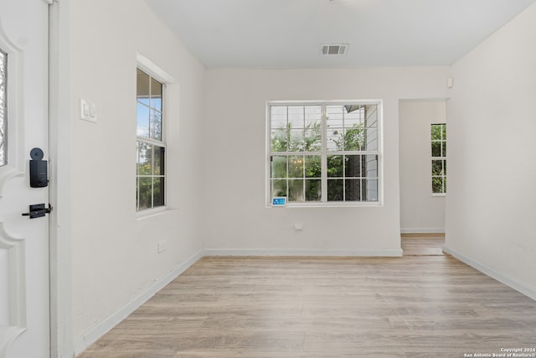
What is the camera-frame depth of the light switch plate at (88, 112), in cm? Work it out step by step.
Opposite edges: (81, 99), (96, 122)
Real size parallel to the image plane ≈ 18.0 cm
Apparent size = √((96 - 81)² + (122 - 99)²) = 27 px
Focal length ≈ 350 px
Depth = focal length · real size / apparent size = 350 · 18.0 / 27 = 233.3 cm
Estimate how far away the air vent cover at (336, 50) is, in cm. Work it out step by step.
Opposite edges: (321, 50), (347, 48)
Real size parallel to the image plane ≈ 31.6 cm
Apparent size = √((347 - 321)² + (50 - 48)²) = 26 px
Depth = focal length · real size / apparent size = 350 · 31.6 / 26 = 425.4 cm
